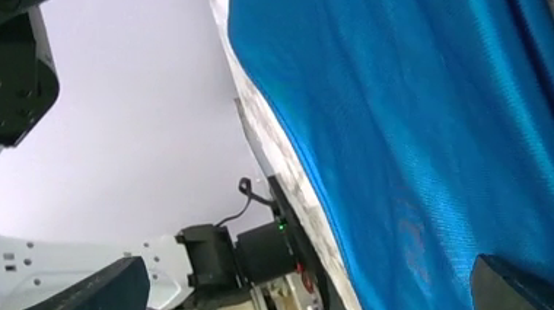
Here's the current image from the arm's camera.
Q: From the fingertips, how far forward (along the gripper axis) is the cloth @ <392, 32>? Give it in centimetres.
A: About 4.7 centimetres.
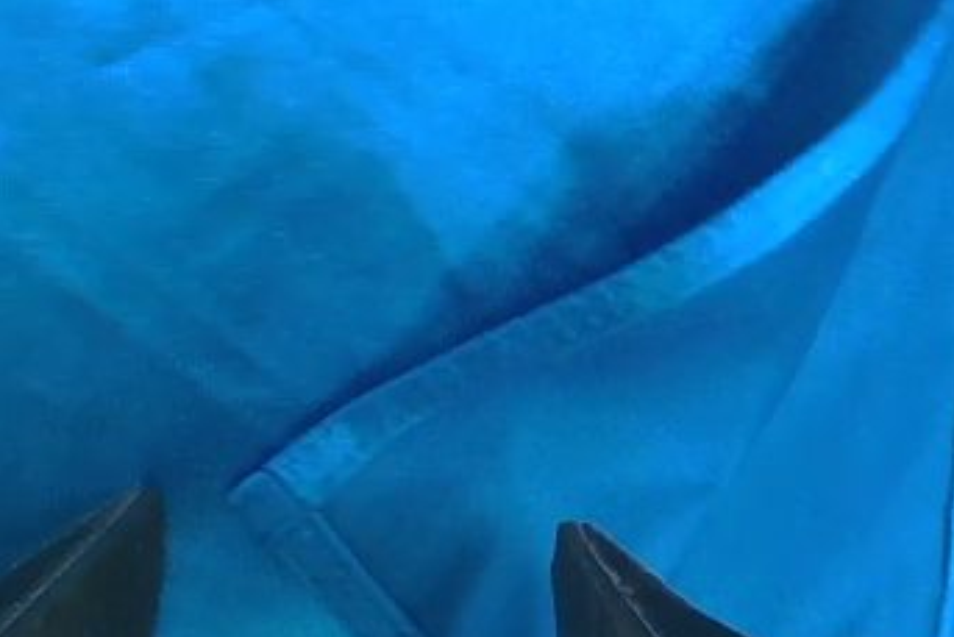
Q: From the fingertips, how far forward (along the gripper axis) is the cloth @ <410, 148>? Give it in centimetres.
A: About 3.9 centimetres.
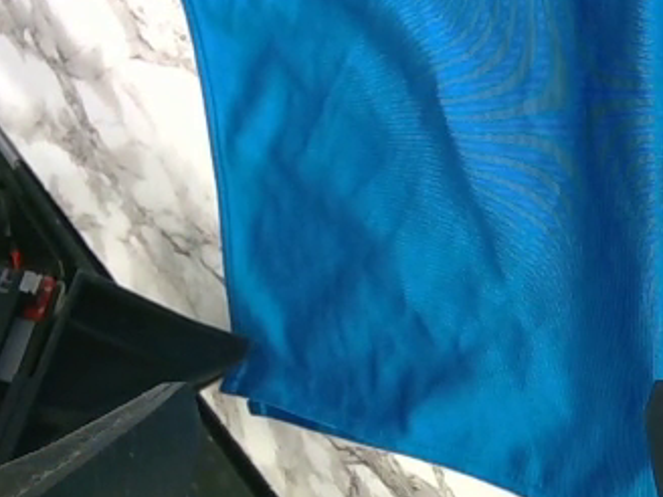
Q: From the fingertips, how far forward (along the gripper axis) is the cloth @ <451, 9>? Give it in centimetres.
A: About 15.8 centimetres.
